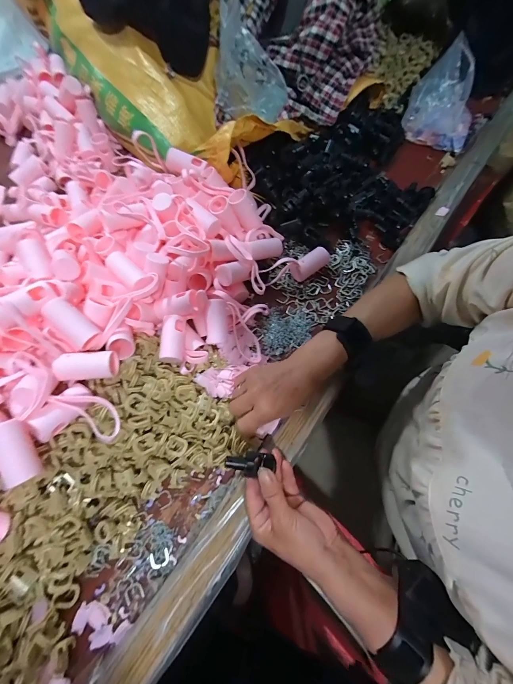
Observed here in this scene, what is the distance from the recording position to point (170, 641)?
30.2 centimetres

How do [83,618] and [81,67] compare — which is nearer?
[83,618]

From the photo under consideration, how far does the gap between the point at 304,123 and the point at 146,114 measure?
292 mm

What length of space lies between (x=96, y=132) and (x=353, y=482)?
80.5 centimetres

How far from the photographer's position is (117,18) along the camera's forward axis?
48.3cm

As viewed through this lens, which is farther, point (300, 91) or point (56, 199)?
point (300, 91)

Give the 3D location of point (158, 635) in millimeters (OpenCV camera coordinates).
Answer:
(-99, 296, 302)

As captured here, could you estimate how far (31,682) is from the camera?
0.288 meters

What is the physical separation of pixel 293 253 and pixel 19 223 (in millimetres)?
506

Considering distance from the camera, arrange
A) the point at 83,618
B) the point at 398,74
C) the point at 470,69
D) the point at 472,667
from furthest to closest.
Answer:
the point at 398,74, the point at 470,69, the point at 83,618, the point at 472,667

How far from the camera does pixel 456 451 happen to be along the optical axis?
0.848ft

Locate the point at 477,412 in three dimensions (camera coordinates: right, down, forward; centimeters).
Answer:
(18.8, 6.0, 25.4)

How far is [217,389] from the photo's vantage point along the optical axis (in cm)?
41.7

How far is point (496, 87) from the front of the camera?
2.351 feet

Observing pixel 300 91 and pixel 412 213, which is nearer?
pixel 412 213

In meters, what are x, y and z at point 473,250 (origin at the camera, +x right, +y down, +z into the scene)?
(0.224, -0.094, 0.309)

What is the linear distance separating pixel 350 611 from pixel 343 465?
0.207 metres

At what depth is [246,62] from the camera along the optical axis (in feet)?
1.713

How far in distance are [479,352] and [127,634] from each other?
0.445 metres

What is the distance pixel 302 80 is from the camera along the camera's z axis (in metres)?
0.596

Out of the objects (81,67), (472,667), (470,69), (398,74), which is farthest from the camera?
(398,74)

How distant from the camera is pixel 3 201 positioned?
0.541m

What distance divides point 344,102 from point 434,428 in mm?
625
